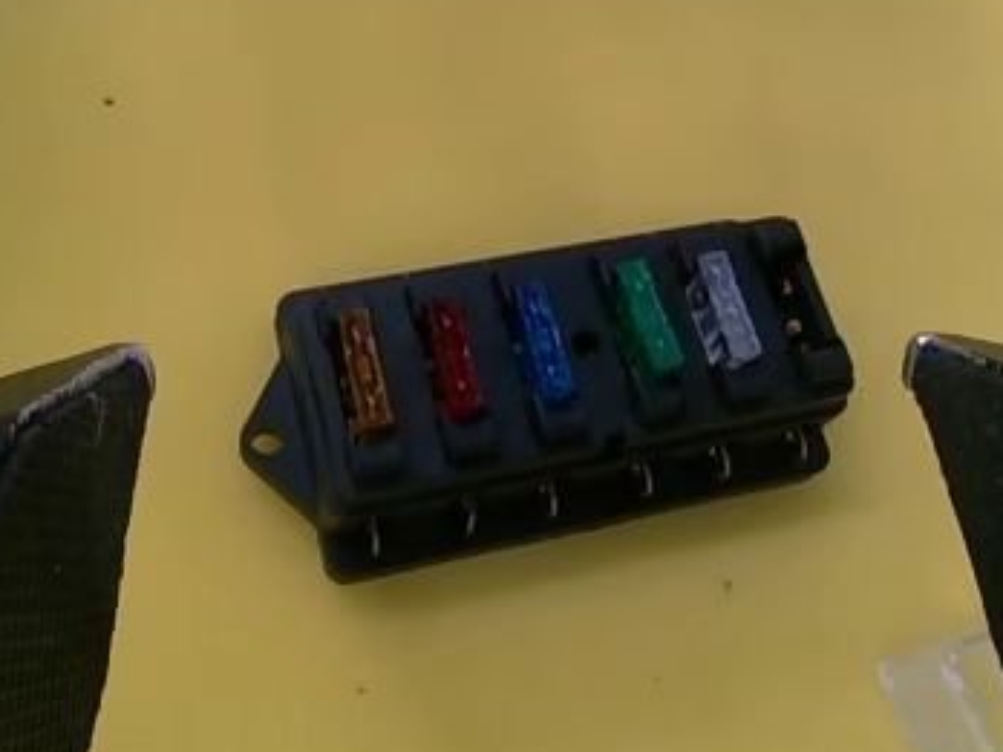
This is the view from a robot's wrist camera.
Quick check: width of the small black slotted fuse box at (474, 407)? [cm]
I'd put it at 4.6 centimetres.
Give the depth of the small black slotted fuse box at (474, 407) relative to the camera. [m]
Looks like 0.168 metres.
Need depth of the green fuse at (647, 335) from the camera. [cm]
The depth is 17.7 centimetres.
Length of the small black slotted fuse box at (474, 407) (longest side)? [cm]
It's 9.9 centimetres long.
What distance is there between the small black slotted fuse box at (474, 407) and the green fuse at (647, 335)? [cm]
~3.0 centimetres
